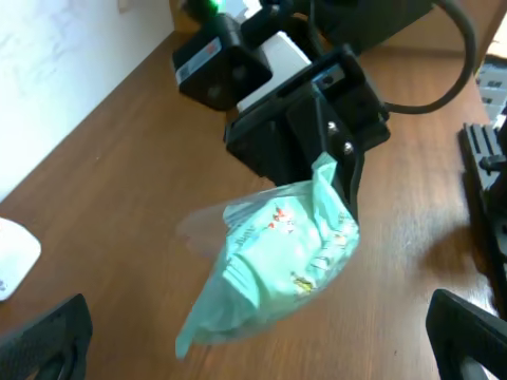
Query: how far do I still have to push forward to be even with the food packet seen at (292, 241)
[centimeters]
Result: 5cm
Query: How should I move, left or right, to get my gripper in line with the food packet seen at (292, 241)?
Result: right
